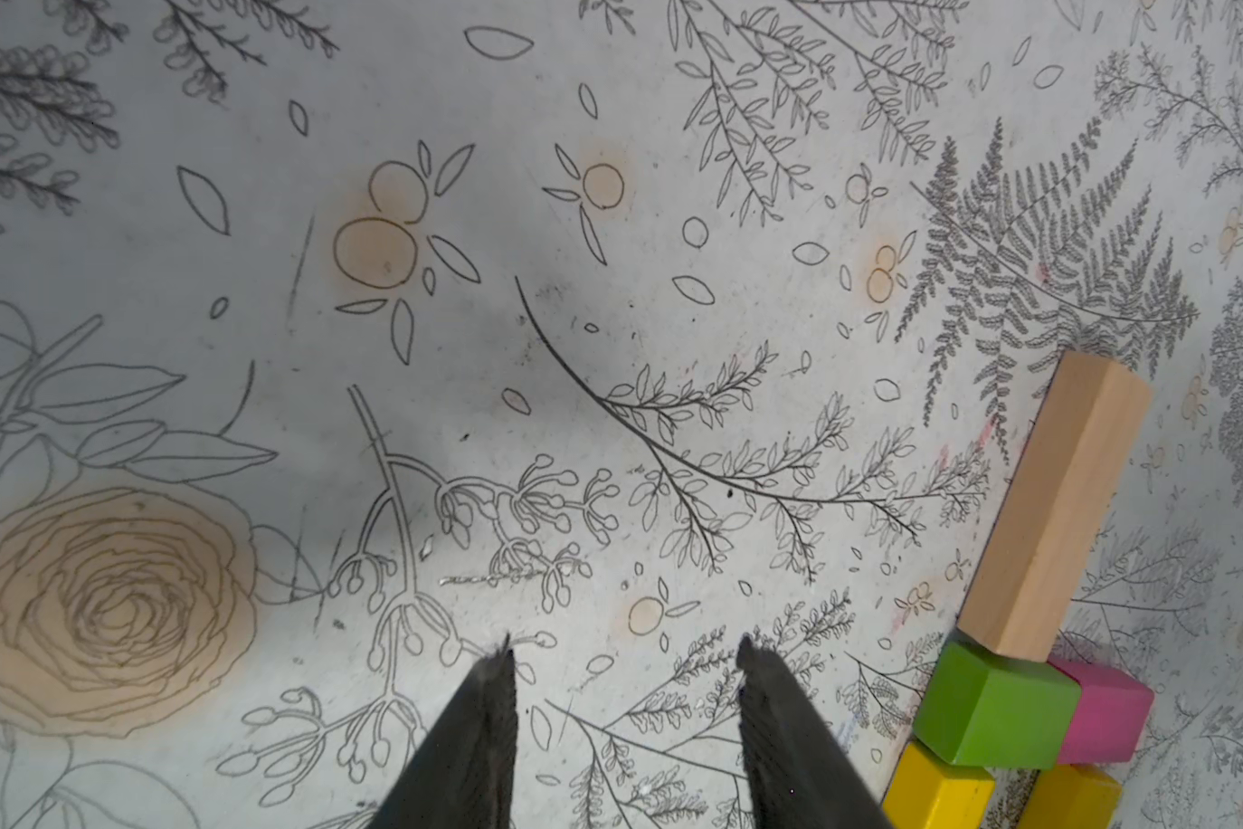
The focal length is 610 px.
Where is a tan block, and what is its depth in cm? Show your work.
Location: (1056, 510)
Endpoints: (997, 653), (1113, 360)
Apparent size = √((1113 - 997)² + (653 - 360)²) = 315 px
True size ≈ 8.7 cm
Depth = focal length × true size / apparent size = 610 × 8.7 / 315 = 16.8 cm
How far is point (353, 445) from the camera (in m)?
0.10
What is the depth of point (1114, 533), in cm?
22.6
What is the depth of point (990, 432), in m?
0.18
